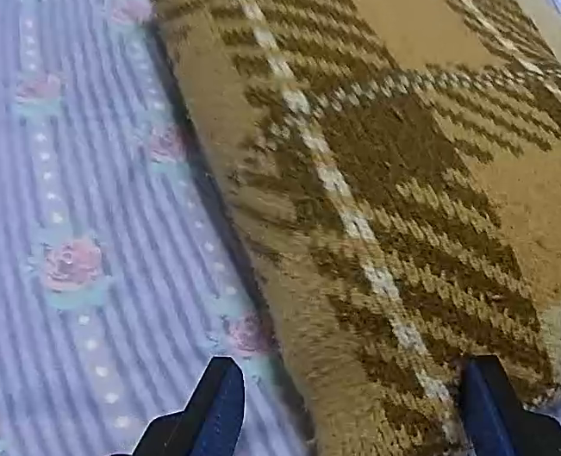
- Distance of the spot at [171, 356] from the lens (millimetres)? No need to be exact. Reply in plain English.
- Approximately 171 mm.
- What's the depth to the spot at [395, 302] (millimetres)? No need to be exact. Reply in plain English.
- Looks like 123 mm.
- The spot at [439, 15] from the spot at [147, 379], distance (millimetres)? No need to be exact. Reply in plain English.
- Around 164 mm.
- depth of the spot at [39, 336]
(Unit: millimetres) No need to be exact. Reply in plain English.
- 165 mm, roughly.
- Is the spot at [35, 5] or the spot at [439, 15] the nearer one? Reply in plain English.
- The nearer one is the spot at [439, 15].
- dist the spot at [39, 336] to the spot at [395, 302] (millimetres)? No need to be exact. Reply in plain English.
- It's about 119 mm.
- What is the distance between the camera and the spot at [314, 215] (millimetres)? No need to be exact. Reply in plain English.
- Approximately 134 mm.
- Give me the range from the camera to the spot at [147, 379]. (Unit: millimetres) No need to be exact. Reply in plain English.
- It's 165 mm away.
